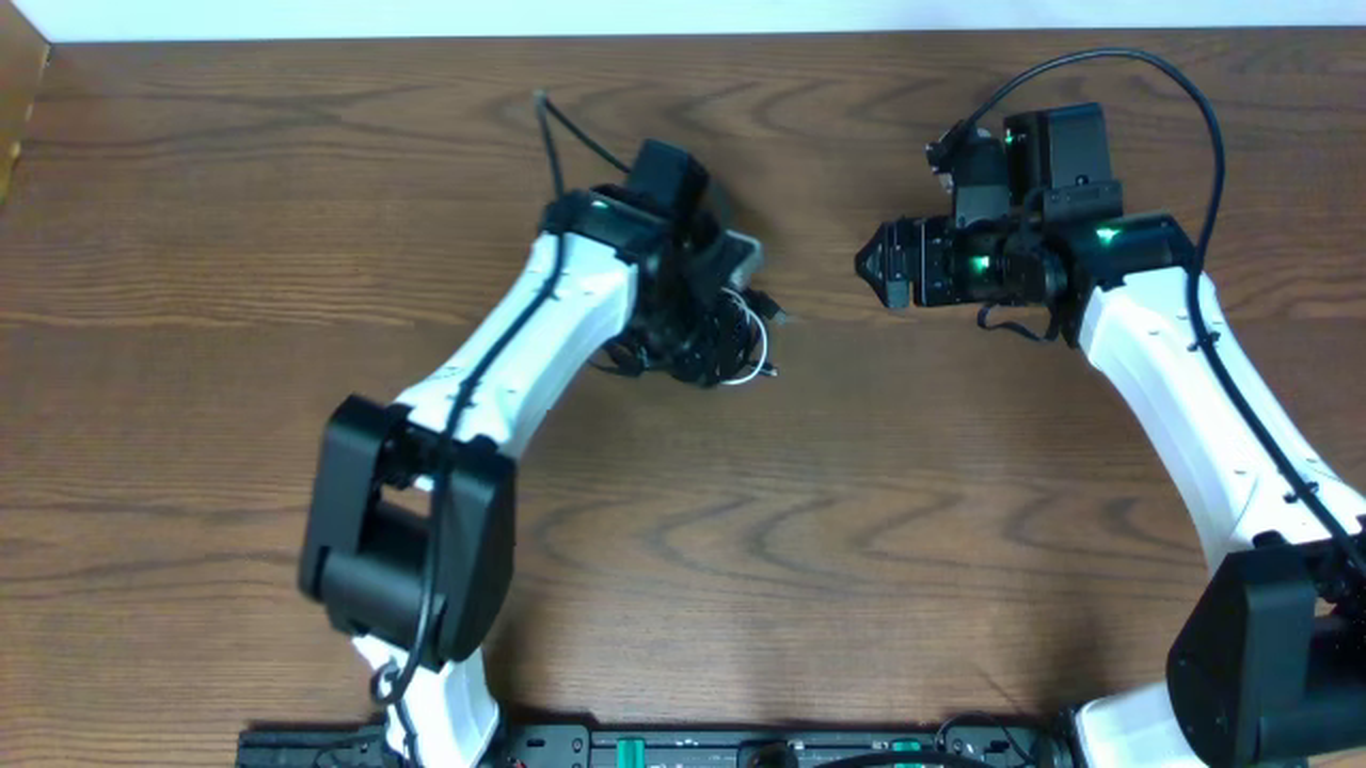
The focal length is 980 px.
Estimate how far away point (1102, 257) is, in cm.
55.6
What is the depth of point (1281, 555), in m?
0.420
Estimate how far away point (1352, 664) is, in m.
0.446
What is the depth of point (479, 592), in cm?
48.6
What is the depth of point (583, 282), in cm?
57.1
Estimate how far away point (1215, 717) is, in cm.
46.0
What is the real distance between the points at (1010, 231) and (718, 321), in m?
0.226
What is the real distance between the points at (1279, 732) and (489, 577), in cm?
37.7
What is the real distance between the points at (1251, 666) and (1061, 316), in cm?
23.6
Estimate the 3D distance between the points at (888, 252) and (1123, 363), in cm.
23.1
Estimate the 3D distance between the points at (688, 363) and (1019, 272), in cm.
25.4
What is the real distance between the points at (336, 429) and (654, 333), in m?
0.307
